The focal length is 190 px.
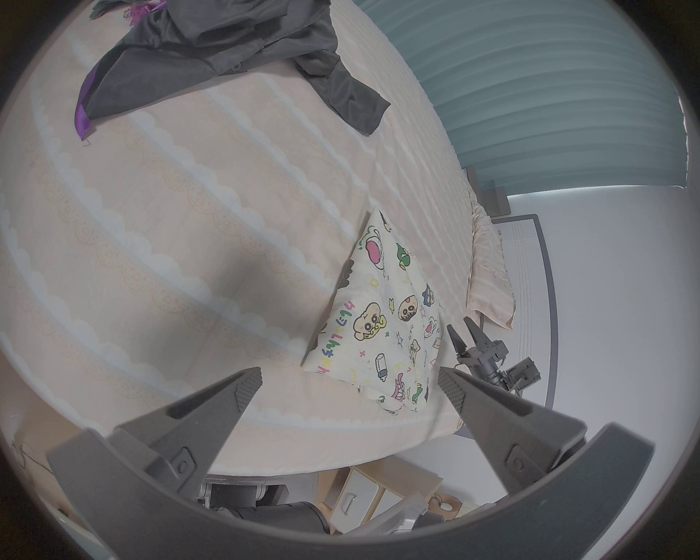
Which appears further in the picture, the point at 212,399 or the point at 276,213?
the point at 276,213

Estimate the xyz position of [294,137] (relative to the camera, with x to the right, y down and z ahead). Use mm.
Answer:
(-66, -169, 186)

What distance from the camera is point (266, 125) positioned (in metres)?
0.161

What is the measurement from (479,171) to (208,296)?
1.925m

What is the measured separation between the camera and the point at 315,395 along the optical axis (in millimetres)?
193

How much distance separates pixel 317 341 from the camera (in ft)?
0.616

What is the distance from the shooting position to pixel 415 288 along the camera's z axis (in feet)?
1.036

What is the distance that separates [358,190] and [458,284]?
533mm

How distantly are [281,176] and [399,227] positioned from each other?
224 mm

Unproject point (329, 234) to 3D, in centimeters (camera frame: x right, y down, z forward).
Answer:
(-2.4, -5.3, 21.8)

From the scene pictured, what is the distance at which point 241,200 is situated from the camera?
14.8cm

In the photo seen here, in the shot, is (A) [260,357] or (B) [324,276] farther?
(B) [324,276]

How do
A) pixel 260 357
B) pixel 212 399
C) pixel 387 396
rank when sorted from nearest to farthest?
pixel 212 399, pixel 260 357, pixel 387 396

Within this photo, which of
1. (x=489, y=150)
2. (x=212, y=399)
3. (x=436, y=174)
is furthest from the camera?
(x=489, y=150)

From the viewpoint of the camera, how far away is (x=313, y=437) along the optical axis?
0.185 m

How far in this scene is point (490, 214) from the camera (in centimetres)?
127.0

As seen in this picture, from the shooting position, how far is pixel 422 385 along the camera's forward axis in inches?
12.99

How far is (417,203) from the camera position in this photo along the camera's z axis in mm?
403

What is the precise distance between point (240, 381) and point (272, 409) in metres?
0.115

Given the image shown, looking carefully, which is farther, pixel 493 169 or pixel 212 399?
pixel 493 169

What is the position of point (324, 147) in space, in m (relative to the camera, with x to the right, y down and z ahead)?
(-0.033, -0.174, 0.218)

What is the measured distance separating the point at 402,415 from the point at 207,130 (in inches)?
20.67

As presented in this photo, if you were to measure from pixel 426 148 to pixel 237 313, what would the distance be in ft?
2.237
